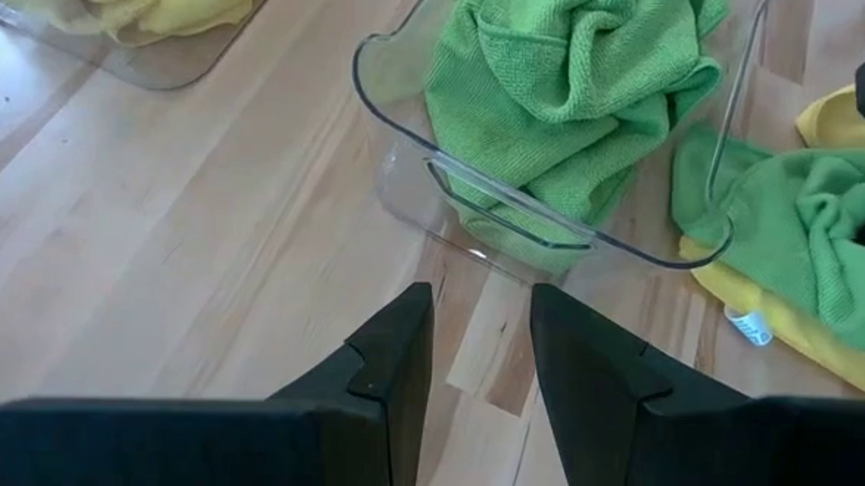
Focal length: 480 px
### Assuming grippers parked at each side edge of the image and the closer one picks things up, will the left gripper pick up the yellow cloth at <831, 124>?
No.

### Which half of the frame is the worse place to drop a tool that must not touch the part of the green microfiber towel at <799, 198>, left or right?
Right.

